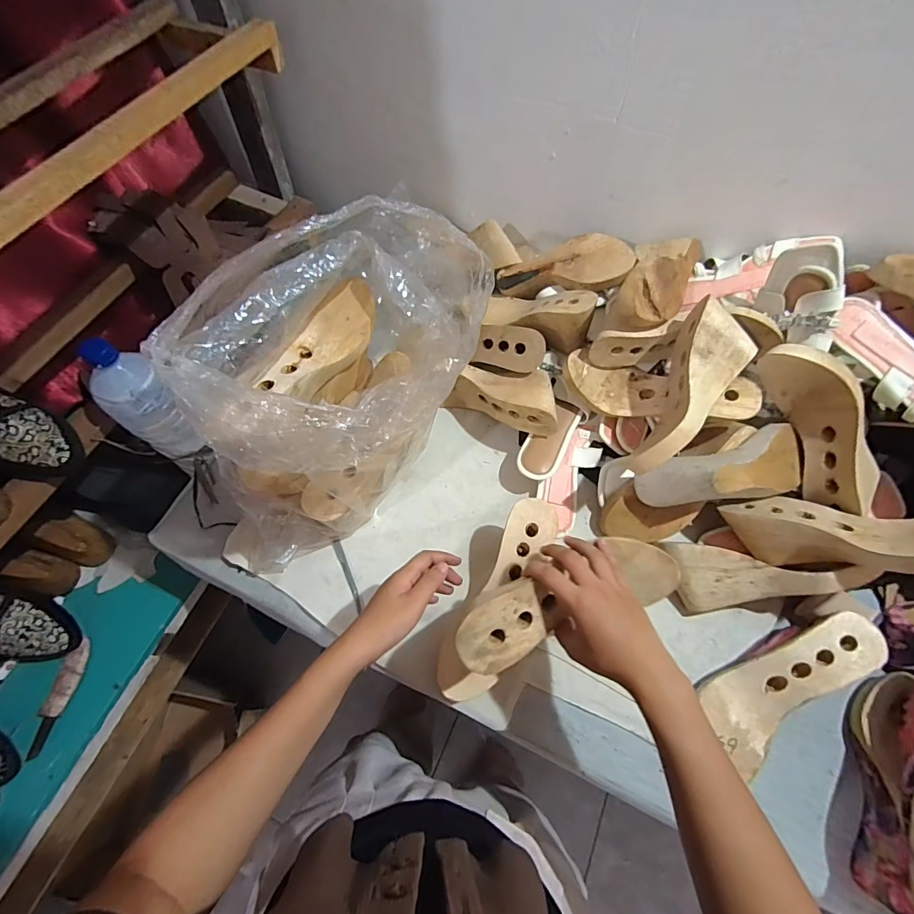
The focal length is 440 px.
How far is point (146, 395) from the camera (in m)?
0.551
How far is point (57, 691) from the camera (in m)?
0.596
